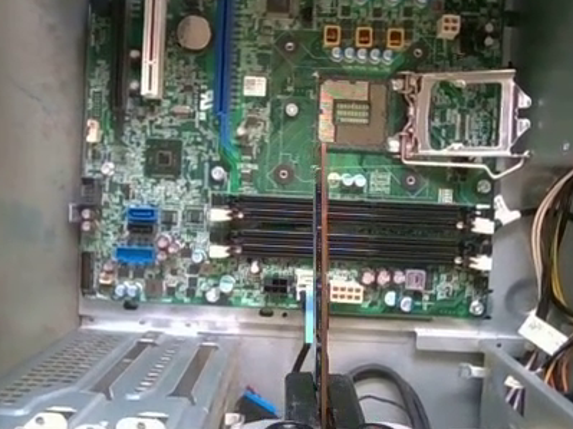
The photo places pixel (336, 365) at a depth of 35.5 centimetres.
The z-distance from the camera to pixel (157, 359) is 29.2 centimetres.
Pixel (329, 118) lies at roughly 33.3 centimetres from the camera.
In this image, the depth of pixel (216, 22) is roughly 33.4 centimetres.
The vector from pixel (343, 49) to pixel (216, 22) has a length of 7.7 centimetres.
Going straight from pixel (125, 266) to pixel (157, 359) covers 7.0 centimetres.
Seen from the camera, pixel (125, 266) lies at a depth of 33.8 centimetres.
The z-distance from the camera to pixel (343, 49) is 33.3 centimetres.
